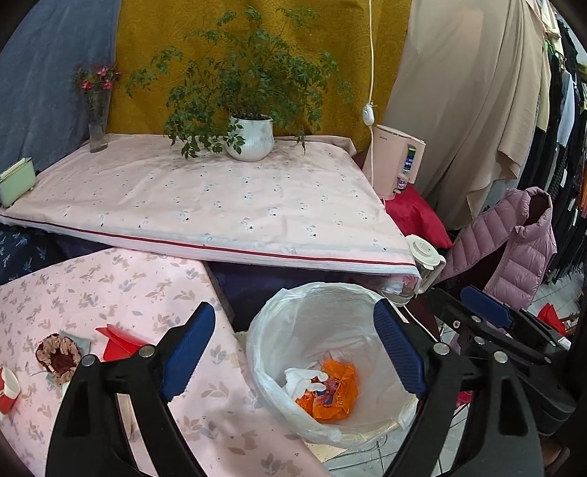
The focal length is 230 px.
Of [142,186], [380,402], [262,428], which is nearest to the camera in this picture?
[262,428]

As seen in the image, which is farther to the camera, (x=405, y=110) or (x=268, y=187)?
(x=405, y=110)

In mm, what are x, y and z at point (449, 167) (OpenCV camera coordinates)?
(722, -329, 867)

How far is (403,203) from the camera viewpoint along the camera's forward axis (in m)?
0.763

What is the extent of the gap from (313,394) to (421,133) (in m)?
0.985

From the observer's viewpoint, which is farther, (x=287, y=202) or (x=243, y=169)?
(x=243, y=169)

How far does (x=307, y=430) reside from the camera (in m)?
0.185

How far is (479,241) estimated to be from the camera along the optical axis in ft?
2.018

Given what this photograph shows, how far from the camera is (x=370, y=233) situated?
0.472m

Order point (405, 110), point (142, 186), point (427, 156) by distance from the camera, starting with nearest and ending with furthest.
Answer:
point (142, 186) < point (405, 110) < point (427, 156)

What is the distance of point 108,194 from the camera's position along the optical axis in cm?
45.0

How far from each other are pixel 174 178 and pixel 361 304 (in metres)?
0.540

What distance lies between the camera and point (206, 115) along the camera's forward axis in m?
0.546

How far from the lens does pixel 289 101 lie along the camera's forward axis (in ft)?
1.793

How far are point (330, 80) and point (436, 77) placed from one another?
0.420 metres

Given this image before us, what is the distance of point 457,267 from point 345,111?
2.369ft

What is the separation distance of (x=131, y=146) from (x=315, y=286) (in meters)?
0.939

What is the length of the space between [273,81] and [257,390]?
70.7cm

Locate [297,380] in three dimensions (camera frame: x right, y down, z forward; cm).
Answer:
(0.8, 26.9, 38.1)

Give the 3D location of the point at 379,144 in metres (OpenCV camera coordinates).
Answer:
(0.281, -0.309, 0.682)

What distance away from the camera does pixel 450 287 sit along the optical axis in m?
0.723

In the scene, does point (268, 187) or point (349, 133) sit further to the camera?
point (349, 133)

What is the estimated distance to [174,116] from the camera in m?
0.486
